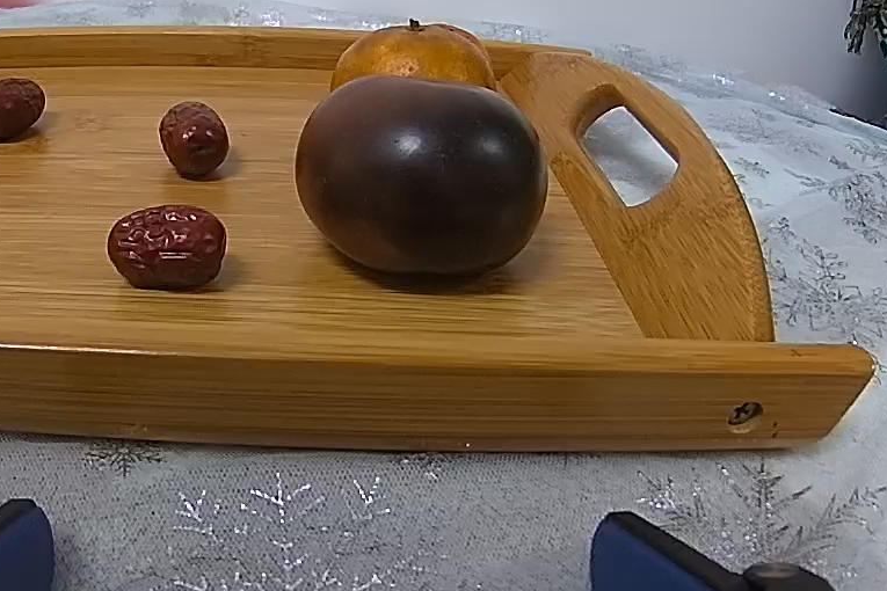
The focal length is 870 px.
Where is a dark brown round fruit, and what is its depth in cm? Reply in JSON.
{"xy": [2, 107], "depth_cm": 28.8}
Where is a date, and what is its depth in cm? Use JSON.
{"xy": [171, 243], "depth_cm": 20.3}
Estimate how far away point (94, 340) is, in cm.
16.1
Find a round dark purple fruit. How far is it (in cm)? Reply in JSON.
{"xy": [415, 175], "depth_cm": 19.7}
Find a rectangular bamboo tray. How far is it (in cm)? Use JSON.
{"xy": [531, 363], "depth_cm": 16.2}
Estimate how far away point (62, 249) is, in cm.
22.9
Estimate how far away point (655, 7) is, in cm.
64.3
